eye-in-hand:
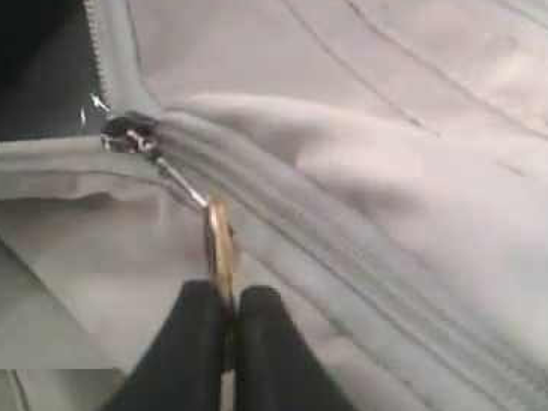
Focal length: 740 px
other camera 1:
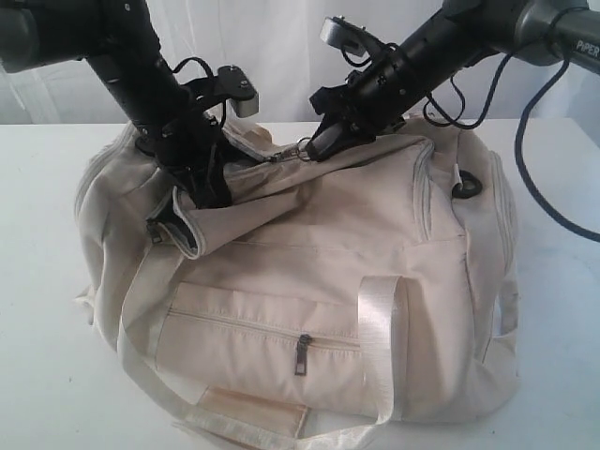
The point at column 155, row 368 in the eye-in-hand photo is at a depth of 0.091 meters.
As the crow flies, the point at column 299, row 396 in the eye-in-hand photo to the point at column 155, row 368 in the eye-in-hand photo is 0.018 meters.
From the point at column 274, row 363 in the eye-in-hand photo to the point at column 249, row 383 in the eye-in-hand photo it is 0.004 meters.
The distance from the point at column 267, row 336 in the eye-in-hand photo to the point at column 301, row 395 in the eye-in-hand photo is 0.014 meters.
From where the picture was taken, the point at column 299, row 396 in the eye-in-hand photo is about 0.086 meters away.
